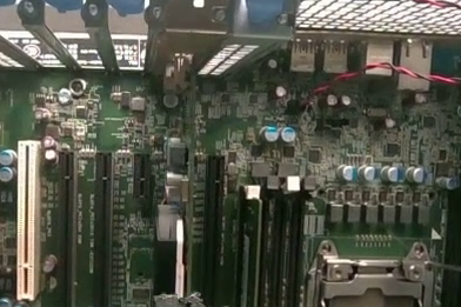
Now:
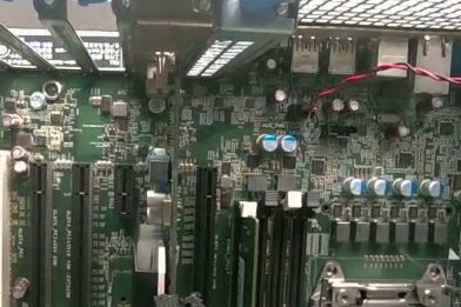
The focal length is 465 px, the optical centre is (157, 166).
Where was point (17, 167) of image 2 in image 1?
[47, 155]
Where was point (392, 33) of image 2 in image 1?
[378, 37]
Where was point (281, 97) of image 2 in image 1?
[281, 93]
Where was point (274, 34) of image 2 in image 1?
[276, 40]
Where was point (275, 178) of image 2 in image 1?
[276, 165]
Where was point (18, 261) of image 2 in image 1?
[46, 240]
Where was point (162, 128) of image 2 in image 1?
[176, 121]
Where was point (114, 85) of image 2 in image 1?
[133, 82]
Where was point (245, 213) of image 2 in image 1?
[249, 195]
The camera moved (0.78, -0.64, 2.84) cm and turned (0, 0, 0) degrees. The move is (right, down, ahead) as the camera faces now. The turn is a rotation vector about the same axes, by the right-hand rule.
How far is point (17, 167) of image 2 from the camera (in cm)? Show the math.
Same point in image 1: (47, 155)
Lens distortion: small
With the camera's turn undone = (47, 155) rotated by (0, 0, 0) degrees = (47, 155)
Parallax in x = 47 - 17 = 30 px
Pixels from centre = 47 - 157 = -110 px
Depth = (focal length * move right - pixels from centre * move ahead) / parallax = (465 * 0.78 - (-110) * 2.84) / 30 = (362.7 - (-312.4)) / 30 = 675.1 / 30 = 22.5 cm
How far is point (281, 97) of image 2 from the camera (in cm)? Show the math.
Same point in image 1: (281, 93)
Lens distortion: small
With the camera's turn undone = (281, 93) rotated by (0, 0, 0) degrees = (281, 93)
Parallax in y = 93 - 97 = -4 px, too small to triangulate
Depth by eye ≈ 22.6 cm
